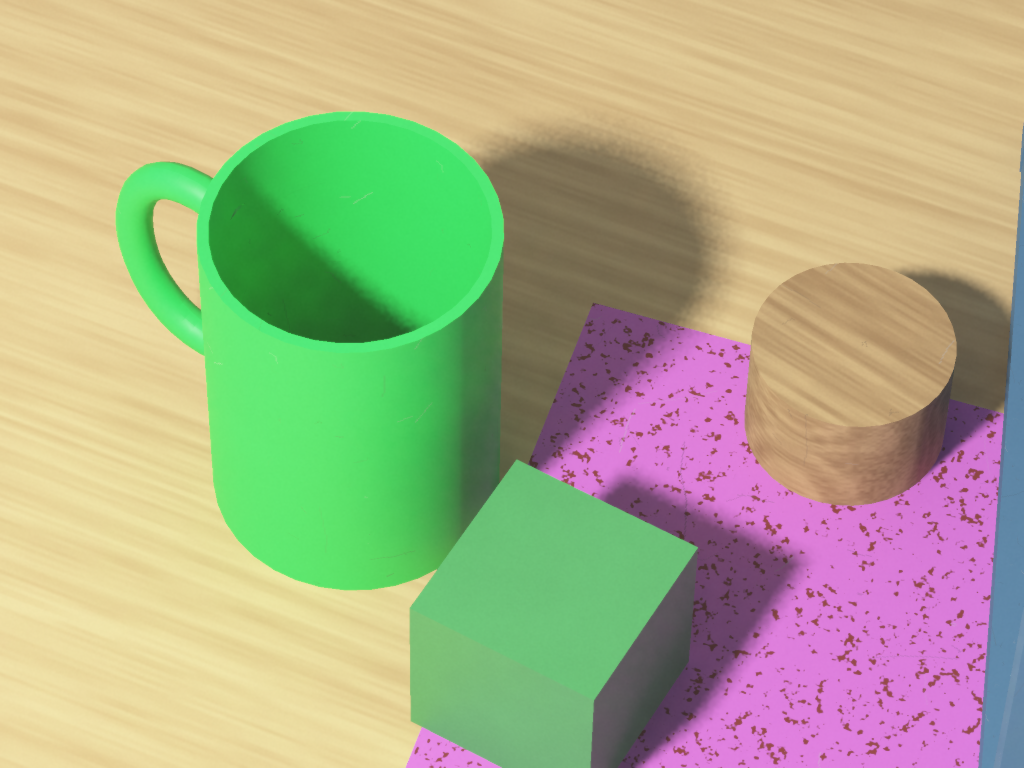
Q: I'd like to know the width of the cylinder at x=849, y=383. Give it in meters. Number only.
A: 0.05
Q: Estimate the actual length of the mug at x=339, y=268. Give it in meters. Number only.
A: 0.13
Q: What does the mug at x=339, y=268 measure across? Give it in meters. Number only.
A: 0.08
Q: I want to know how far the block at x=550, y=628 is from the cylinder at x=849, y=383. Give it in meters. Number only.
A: 0.12
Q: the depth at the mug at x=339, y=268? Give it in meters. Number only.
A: 1.21
